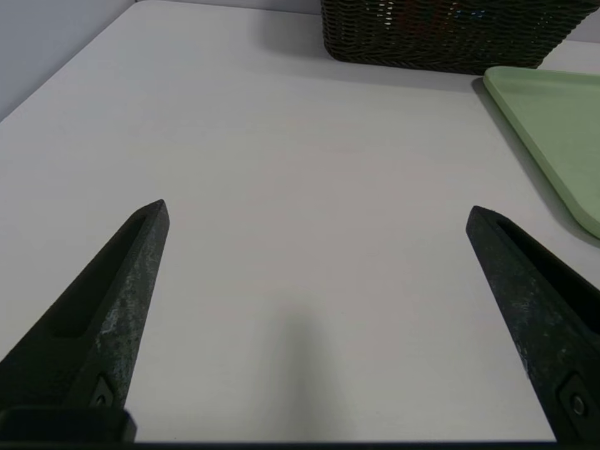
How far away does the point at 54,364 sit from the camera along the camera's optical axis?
0.066 meters

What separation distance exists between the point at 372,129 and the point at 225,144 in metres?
0.127

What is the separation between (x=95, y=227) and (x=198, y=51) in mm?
280

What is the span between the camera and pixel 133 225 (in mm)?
104

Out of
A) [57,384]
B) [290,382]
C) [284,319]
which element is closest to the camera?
[57,384]

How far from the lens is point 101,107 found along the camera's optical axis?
34.0 cm

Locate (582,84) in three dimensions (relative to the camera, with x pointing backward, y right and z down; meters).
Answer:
(-0.448, 0.309, -0.153)

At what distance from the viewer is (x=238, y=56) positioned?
44.1 cm

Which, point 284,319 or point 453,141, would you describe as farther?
point 453,141

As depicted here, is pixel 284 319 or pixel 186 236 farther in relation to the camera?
pixel 186 236

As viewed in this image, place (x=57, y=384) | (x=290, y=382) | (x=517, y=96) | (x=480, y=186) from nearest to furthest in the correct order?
(x=57, y=384), (x=290, y=382), (x=480, y=186), (x=517, y=96)

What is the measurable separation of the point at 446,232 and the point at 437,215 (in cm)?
1.5

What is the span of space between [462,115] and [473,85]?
7.3 centimetres

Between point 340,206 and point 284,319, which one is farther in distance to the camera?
point 340,206

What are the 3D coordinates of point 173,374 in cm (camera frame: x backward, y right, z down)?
(-17.8, -5.7, 6.7)

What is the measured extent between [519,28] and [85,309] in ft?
1.525

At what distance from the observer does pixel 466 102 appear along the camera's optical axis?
0.404 metres

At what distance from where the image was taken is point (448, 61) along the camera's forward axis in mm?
442

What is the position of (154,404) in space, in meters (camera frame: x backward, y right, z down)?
(-0.167, -0.062, 0.076)

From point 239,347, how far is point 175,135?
19.3 centimetres

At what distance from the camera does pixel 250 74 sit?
1.343 feet

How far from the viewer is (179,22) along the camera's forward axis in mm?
502

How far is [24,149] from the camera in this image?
0.287 metres
